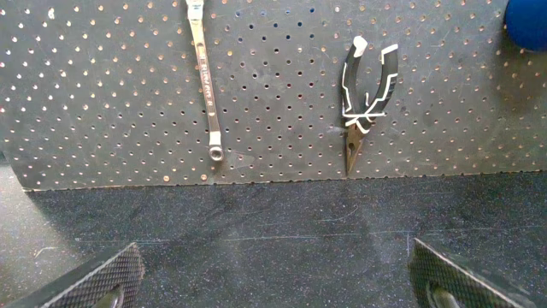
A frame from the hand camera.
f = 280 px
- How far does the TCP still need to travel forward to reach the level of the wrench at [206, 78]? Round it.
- Approximately 0.24 m.
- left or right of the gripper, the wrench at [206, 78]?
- Left for the wrench at [206, 78].
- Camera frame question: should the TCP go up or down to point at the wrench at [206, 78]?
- Up, in the camera frame.
